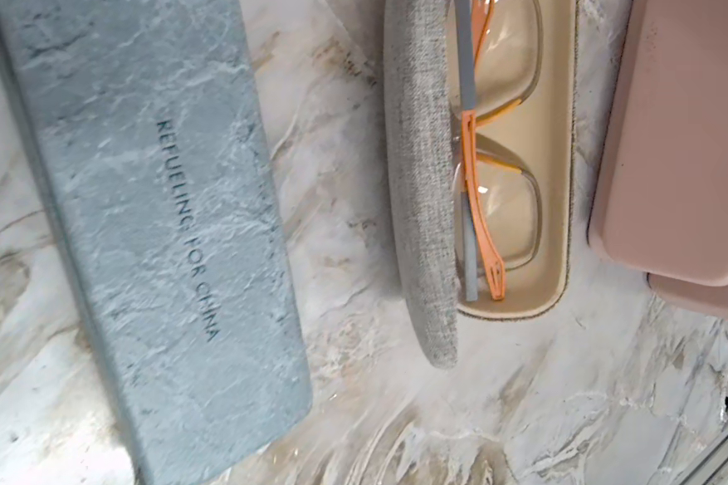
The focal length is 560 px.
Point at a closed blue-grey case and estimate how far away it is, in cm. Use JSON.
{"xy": [145, 200], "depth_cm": 15.4}
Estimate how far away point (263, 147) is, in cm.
17.2
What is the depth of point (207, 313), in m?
0.171
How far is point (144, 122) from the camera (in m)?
0.150
